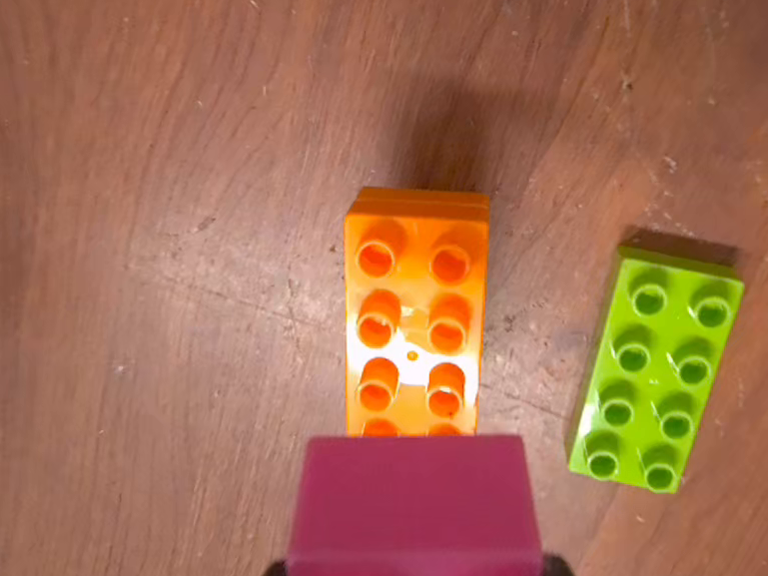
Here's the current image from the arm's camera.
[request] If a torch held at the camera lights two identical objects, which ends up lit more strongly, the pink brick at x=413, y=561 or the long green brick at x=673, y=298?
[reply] the pink brick
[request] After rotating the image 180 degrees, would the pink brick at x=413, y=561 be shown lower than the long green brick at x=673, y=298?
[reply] no
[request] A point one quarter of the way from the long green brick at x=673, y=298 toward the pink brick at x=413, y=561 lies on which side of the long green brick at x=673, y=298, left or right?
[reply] left
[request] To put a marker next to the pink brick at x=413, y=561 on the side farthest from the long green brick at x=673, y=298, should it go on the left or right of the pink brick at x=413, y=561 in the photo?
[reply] left
